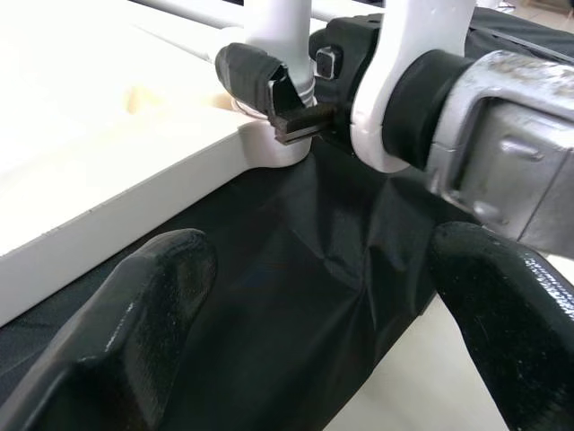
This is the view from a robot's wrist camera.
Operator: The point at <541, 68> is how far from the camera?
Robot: about 10.6 centimeters
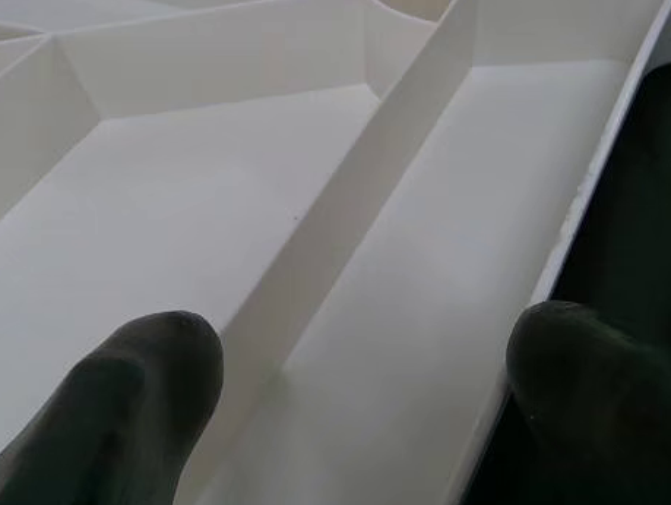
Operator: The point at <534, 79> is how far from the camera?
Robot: about 19.5 centimeters
